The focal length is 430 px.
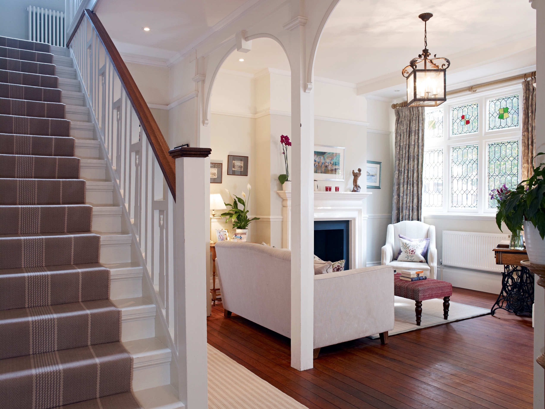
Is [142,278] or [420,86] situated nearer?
[142,278]

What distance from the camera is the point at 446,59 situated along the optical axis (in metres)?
3.70

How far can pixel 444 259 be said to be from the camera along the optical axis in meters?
6.56

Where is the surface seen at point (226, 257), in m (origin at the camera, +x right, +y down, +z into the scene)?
(-0.49, 0.56, 4.53)

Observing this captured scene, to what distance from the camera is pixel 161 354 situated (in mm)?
2025

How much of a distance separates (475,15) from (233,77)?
3081 mm

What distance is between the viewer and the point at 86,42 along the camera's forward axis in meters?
3.79

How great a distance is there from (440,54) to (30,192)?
5032 millimetres

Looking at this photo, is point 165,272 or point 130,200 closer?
point 165,272

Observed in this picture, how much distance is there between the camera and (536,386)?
1.78 meters

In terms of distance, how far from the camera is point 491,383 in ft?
9.87

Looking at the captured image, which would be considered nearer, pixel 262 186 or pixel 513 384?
pixel 513 384

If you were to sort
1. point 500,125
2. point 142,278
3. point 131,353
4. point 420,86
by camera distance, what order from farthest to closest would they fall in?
point 500,125, point 420,86, point 142,278, point 131,353

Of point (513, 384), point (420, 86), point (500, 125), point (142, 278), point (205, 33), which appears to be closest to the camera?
point (142, 278)

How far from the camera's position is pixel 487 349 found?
12.2 ft

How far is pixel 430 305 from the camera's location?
532 centimetres

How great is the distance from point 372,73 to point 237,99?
2.01 meters

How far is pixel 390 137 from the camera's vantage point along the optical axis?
743 cm

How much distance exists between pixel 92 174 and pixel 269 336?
2199mm

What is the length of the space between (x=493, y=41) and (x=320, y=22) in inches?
120

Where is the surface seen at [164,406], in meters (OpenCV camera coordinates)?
(-0.46, 0.87, 1.83)

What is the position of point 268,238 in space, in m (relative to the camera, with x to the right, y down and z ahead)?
(-0.05, 0.47, 5.89)

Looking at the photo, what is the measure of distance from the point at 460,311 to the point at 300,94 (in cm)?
339
